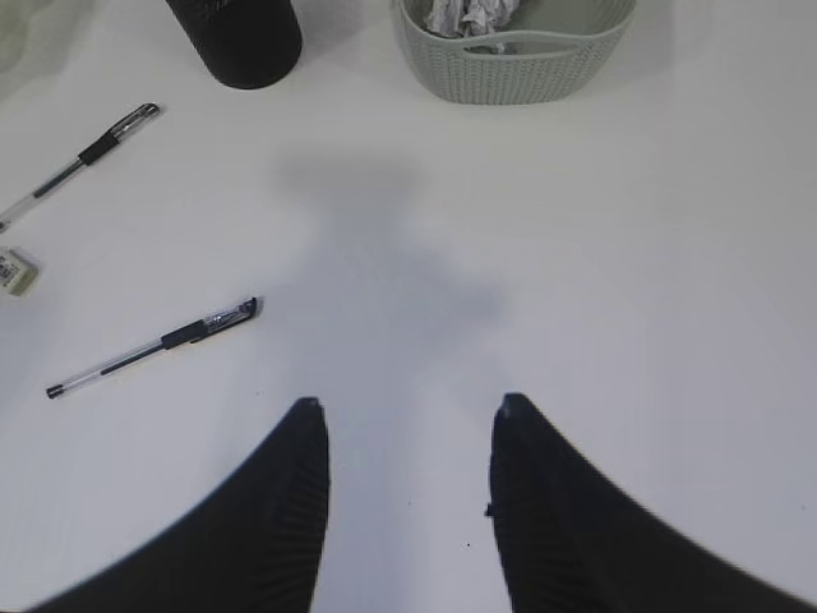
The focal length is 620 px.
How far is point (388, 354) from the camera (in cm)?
42.3
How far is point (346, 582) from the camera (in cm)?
38.7
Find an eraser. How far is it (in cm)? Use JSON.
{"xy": [21, 280], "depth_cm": 44.6}
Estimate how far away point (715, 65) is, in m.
0.46
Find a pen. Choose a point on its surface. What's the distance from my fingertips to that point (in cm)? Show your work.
Where the fingertips would meet: pixel (404, 413), depth ≈ 12.1 cm
Pen: pixel (220, 322), depth ≈ 43.0 cm
Forward = object depth - fingertip depth = 43.0 - 12.1 = 30.9 cm
Right of the fingertips ≈ -12.9 cm
Down from the fingertips ≈ 0.2 cm
Distance = sqrt(forward^2 + right^2 + down^2) = sqrt(30.9^2 + (-12.9)^2 + 0.2^2) = 33.5 cm
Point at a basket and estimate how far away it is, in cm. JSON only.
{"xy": [559, 41], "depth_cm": 38.0}
